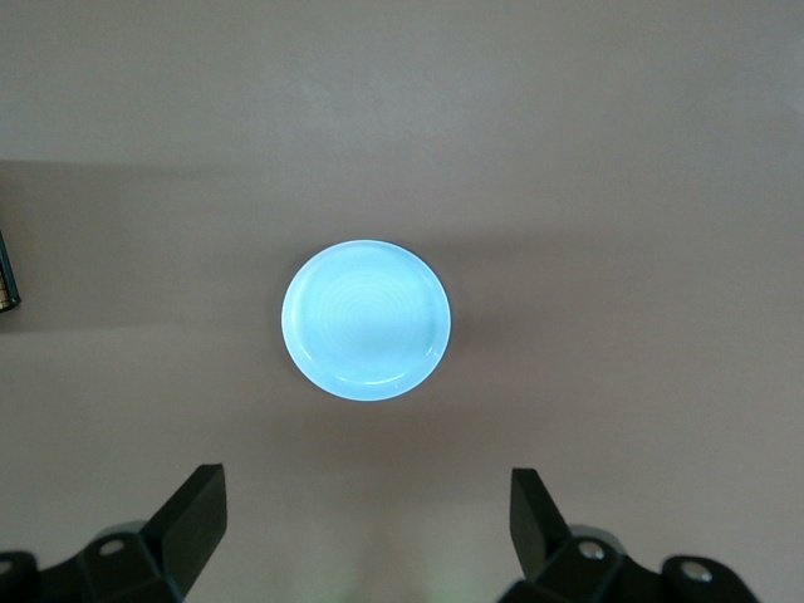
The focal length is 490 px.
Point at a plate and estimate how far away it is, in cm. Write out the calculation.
Position in the image: (367, 307)
Opposite edges: (282, 320), (450, 320)
Span in the image = 450 - 282 = 168 px
True span: about 18.7 cm
Depth = focal length * true span / span in the image = 490 * 18.7 / 168 = 54.5 cm
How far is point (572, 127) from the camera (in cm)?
50.2
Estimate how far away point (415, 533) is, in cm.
63.0
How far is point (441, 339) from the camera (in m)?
0.550
